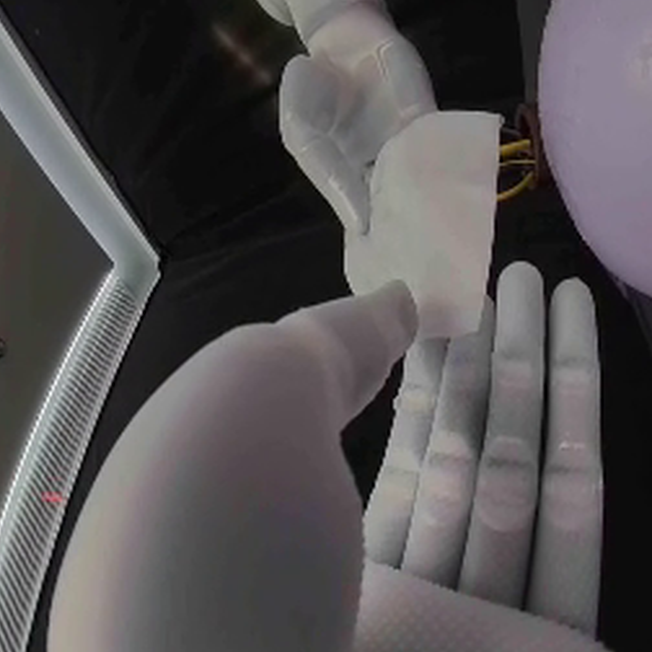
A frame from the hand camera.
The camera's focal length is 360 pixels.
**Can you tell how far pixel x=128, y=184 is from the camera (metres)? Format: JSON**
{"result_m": 1.546}

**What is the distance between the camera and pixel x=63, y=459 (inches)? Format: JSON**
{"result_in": 44.1}

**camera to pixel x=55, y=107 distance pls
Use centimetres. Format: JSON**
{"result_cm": 123.6}

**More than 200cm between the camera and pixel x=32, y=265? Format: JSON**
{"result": false}

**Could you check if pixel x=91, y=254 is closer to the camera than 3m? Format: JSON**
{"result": true}

